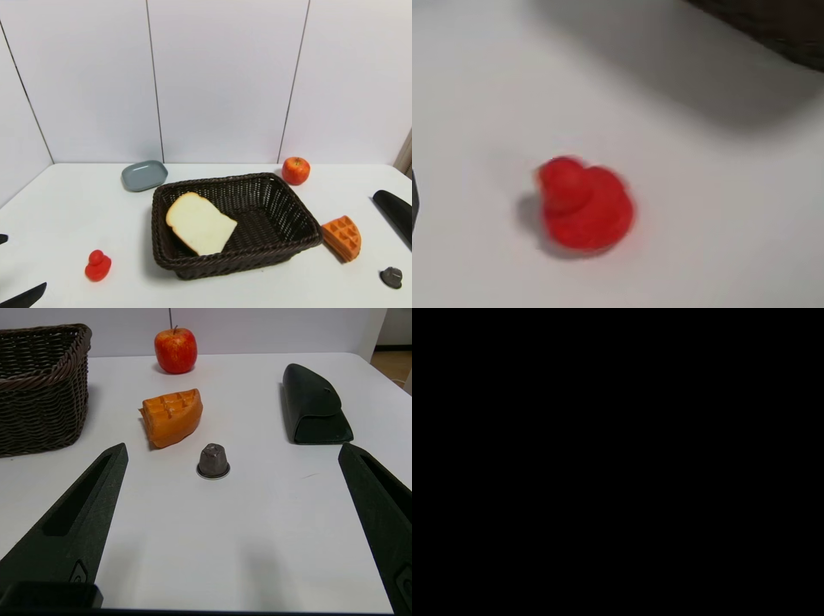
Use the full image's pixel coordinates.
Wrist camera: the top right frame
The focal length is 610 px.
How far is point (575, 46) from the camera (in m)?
0.384
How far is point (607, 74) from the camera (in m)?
0.369
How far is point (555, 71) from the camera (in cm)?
37.7
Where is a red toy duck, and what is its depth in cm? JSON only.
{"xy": [585, 203], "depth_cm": 29.9}
